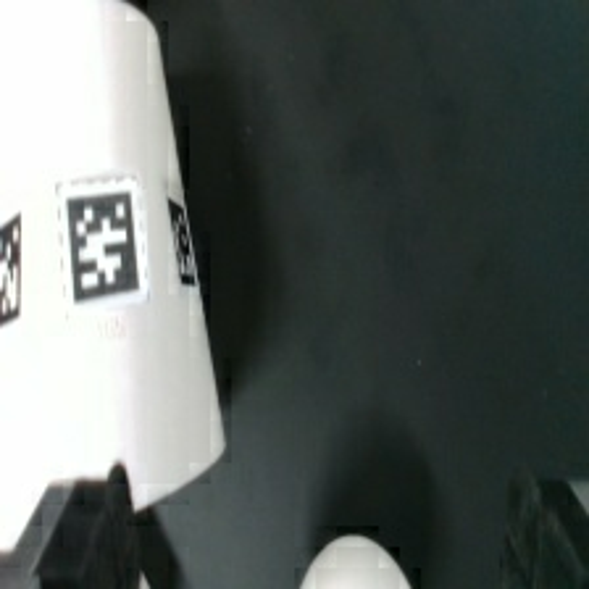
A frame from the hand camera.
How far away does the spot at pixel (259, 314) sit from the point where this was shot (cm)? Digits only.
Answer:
20.6
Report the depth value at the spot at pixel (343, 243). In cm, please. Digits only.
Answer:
20.0
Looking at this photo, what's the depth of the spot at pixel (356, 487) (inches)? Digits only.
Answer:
8.2
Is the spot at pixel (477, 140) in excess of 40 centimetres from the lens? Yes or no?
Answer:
no
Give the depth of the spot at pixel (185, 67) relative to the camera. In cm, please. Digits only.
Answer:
20.1
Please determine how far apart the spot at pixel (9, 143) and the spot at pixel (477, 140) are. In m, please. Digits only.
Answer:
0.189
